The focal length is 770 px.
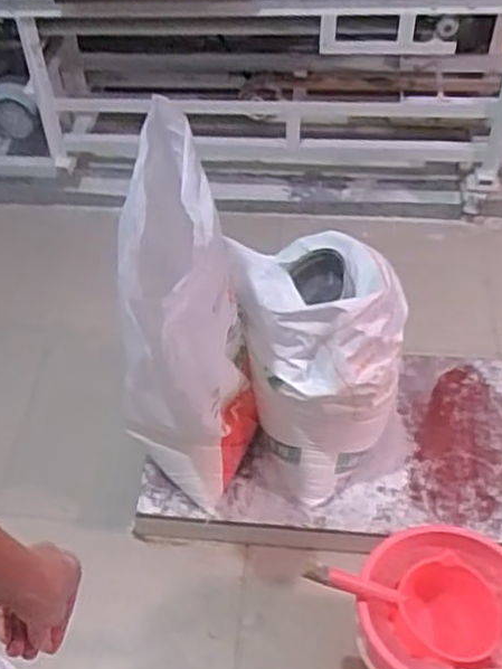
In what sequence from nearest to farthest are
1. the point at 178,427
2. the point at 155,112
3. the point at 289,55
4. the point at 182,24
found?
the point at 155,112, the point at 178,427, the point at 182,24, the point at 289,55

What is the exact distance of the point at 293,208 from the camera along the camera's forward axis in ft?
8.591

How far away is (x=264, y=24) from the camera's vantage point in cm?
217.2

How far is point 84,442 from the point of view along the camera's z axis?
2.012 meters

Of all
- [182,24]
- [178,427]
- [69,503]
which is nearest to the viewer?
[178,427]

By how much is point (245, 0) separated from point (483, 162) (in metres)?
0.913

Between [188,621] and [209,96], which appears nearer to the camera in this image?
[188,621]

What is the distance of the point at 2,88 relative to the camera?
251.7 centimetres

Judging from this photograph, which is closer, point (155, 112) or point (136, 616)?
point (155, 112)

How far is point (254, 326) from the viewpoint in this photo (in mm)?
1577

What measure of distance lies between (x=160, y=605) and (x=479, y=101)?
1745 millimetres

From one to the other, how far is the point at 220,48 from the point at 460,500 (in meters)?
1.648

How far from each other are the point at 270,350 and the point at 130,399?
32.1 centimetres

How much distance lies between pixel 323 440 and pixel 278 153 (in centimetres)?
131.5

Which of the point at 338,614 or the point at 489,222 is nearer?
the point at 338,614

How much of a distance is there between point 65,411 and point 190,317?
3.255 feet

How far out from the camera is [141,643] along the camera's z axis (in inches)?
61.56

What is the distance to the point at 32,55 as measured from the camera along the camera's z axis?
2354 millimetres

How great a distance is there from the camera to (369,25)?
7.014 feet

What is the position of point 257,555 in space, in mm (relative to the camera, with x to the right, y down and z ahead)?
(15, 504, 1720)

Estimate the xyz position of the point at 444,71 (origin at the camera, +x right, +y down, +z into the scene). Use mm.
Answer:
(615, -839, 2602)

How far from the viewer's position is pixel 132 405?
5.335ft

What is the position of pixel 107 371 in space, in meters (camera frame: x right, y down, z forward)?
(-0.410, 0.108, 2.166)
